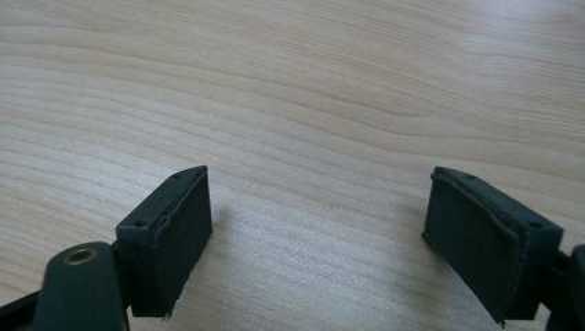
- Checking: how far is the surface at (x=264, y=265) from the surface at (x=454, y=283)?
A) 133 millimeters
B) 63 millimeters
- B
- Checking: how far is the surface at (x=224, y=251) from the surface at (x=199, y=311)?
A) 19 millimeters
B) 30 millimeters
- A
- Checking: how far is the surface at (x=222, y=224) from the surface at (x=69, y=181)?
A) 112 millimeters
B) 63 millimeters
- B
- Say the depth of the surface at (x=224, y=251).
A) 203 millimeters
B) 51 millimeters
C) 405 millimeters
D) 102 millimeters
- D
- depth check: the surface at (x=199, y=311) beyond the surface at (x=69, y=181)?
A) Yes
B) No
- B
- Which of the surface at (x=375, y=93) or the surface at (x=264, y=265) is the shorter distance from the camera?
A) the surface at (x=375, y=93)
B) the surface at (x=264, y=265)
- B
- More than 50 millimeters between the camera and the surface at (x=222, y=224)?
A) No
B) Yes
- B
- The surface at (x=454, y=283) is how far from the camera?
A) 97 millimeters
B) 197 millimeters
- A
